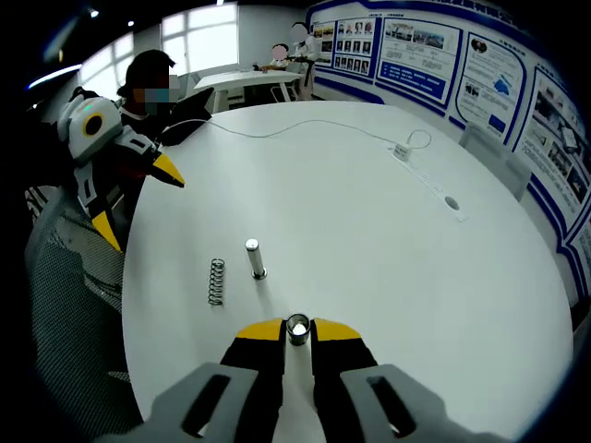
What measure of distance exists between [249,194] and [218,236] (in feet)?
0.29

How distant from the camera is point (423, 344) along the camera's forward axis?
0.514 feet

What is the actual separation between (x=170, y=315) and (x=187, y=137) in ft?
1.65

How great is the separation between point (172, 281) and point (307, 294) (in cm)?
16.3

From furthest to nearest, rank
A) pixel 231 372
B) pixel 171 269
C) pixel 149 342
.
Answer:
pixel 171 269, pixel 149 342, pixel 231 372

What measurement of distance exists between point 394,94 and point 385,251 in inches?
103.17

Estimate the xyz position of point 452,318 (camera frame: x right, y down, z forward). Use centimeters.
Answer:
(19.7, 11.7, 17.2)

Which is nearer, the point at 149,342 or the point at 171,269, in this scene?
the point at 149,342

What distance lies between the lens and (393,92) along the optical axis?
72.30 inches

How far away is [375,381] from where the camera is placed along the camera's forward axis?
0.04 m

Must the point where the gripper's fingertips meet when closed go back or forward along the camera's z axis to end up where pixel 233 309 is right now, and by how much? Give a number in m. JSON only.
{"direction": "forward", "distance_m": 0.058}

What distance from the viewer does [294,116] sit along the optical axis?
1.805 feet

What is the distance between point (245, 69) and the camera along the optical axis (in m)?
2.56

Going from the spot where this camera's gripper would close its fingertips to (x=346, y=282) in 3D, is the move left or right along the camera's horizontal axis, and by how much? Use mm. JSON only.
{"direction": "right", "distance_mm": 50}

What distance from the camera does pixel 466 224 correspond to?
28.1 centimetres

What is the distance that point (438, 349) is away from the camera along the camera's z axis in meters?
0.15

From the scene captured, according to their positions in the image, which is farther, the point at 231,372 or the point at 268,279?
the point at 268,279

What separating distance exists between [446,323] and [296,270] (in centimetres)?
20.5

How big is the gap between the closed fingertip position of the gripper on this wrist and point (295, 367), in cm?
7.4

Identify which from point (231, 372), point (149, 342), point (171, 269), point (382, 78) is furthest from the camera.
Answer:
point (382, 78)

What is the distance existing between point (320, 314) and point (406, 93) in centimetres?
260.2

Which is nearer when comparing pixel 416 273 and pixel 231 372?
pixel 231 372

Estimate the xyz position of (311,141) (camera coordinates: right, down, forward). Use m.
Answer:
(0.030, -0.202, 0.426)

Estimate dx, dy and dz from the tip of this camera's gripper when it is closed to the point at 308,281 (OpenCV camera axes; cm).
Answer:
(0.7, -0.3, 8.5)

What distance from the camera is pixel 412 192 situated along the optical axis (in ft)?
1.07

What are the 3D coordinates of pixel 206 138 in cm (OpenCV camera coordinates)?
(-24.8, -24.0, 44.4)

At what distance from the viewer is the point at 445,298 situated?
191 mm
